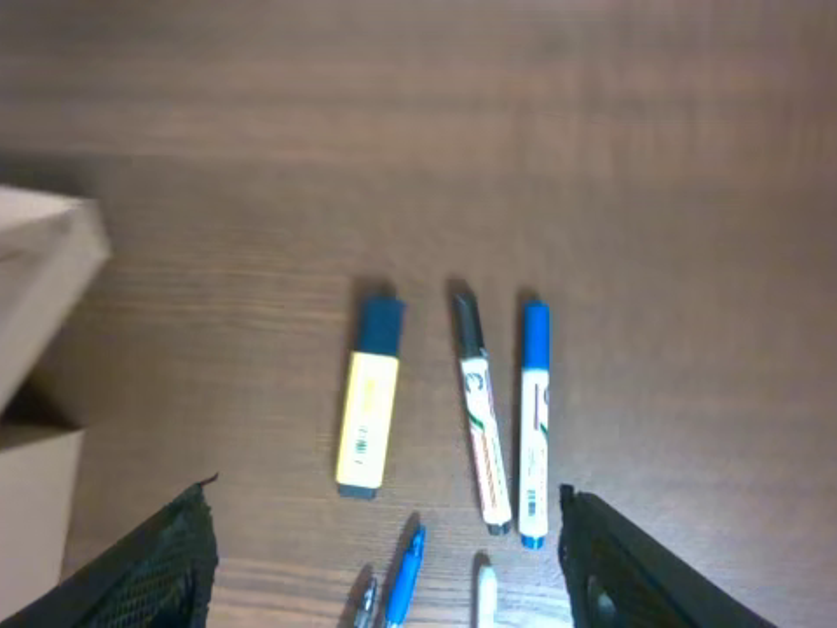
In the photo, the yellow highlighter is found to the left of the gripper.
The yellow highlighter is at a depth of 32.1 centimeters.
